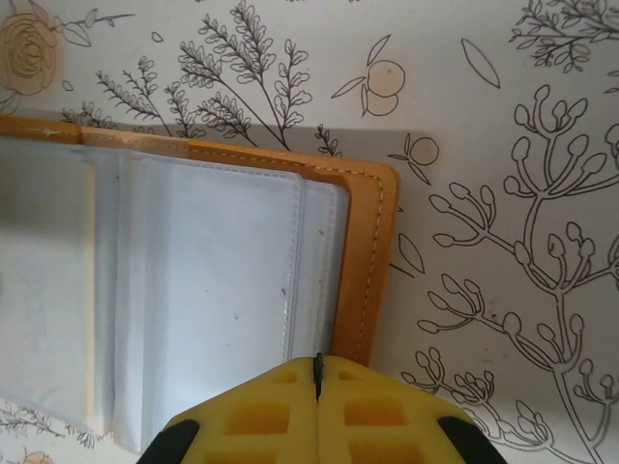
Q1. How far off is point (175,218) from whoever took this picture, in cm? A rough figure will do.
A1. 10

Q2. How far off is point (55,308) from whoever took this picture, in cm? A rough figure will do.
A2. 12

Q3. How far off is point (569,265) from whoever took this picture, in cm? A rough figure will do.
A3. 9

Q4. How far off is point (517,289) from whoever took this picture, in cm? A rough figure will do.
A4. 9

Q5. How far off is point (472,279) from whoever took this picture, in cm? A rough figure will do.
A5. 9

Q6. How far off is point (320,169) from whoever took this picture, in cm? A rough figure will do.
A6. 10

